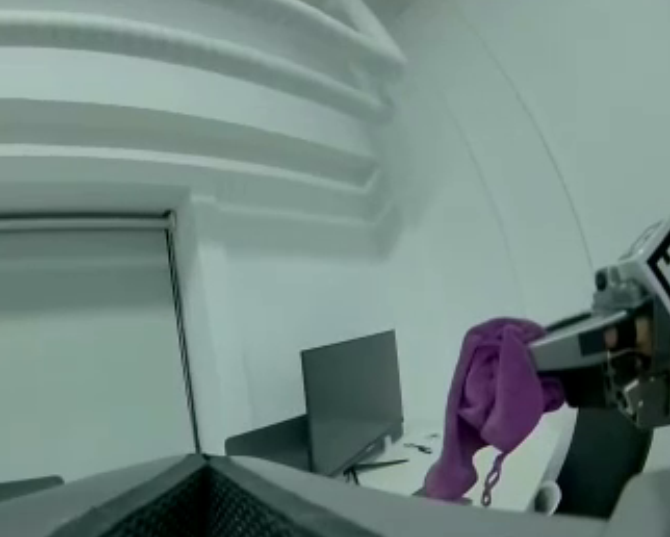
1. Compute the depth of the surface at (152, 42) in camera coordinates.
I'd say 24.5 inches.
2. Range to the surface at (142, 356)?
That's 33.9 inches.
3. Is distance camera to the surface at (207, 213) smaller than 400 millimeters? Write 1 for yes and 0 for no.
0
